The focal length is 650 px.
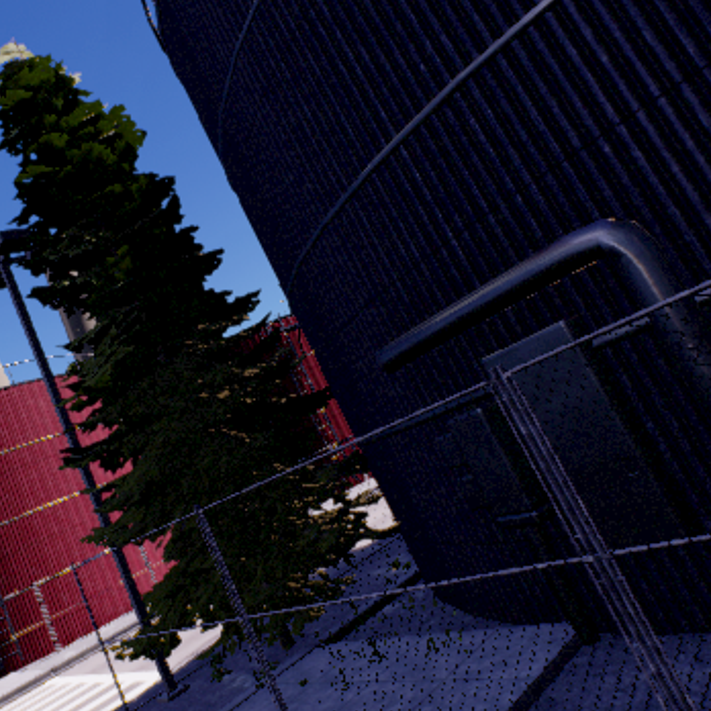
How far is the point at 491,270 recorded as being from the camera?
301 inches

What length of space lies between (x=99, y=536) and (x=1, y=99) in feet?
30.8

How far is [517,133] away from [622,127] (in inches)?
37.8

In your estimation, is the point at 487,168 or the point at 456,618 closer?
the point at 487,168

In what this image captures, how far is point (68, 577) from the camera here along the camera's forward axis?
28.4 m

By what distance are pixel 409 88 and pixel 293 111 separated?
219 cm

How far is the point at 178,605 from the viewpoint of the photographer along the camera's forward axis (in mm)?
11720

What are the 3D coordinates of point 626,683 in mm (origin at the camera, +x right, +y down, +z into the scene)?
(2454, 3084, 6804)

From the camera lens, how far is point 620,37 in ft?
20.9

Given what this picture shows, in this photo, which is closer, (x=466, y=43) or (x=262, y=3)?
(x=466, y=43)

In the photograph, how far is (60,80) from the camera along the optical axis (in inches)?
540

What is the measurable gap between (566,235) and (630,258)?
608 millimetres

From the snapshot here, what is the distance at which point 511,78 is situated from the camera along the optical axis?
6962 mm

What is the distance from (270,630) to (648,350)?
819 centimetres

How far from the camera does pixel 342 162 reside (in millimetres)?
8803

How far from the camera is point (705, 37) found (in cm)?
608

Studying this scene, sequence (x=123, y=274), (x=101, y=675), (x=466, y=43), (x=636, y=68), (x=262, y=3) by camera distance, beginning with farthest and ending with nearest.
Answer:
1. (x=101, y=675)
2. (x=123, y=274)
3. (x=262, y=3)
4. (x=466, y=43)
5. (x=636, y=68)

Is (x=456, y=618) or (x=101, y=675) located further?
(x=101, y=675)

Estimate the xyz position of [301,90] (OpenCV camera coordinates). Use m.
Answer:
(-0.80, -3.66, 8.96)

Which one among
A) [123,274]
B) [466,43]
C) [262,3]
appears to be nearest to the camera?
[466,43]

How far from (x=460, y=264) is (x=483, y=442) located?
208 cm

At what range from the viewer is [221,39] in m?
10.1

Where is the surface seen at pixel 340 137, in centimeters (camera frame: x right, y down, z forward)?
(-26, -287, 867)
